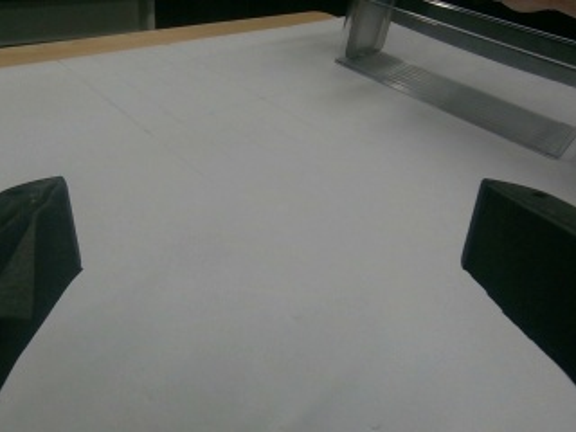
Of point (350, 369) and point (56, 105), the camera is closer to point (350, 369).
The camera sees point (422, 389) at a depth of 16.8 centimeters.
The distance between the camera and point (468, 215) comes out to 27.6 centimeters.
The camera sees point (288, 65) at a depth of 43.4 centimeters.
The camera depth at point (503, 247) is 8.7 centimeters.
